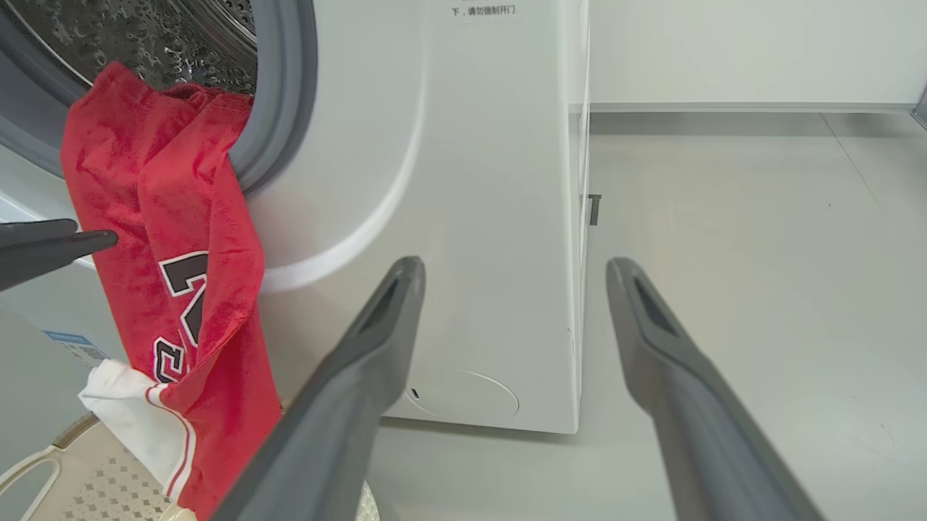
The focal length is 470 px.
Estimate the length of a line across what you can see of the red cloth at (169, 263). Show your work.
Actual size ≈ 33.7 cm
Endpoints: (153, 90), (192, 510)
Size in the image = √((192 − 153)² + (510 − 90)²) = 422 px
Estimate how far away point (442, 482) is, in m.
0.439
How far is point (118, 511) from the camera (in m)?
0.396
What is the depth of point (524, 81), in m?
0.208
